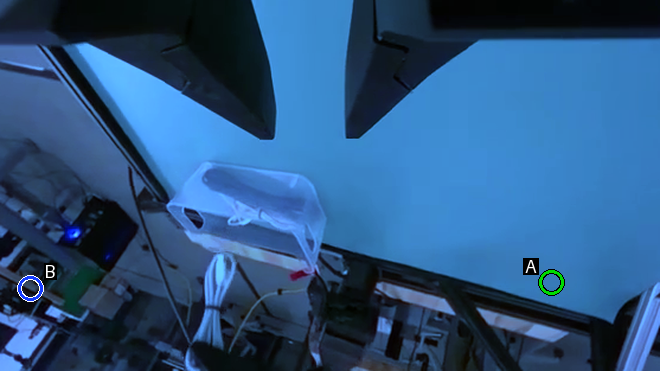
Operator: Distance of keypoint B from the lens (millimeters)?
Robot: 3035 millimetres
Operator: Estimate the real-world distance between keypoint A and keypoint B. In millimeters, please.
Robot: 3725 millimetres
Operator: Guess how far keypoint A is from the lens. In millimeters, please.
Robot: 526 millimetres
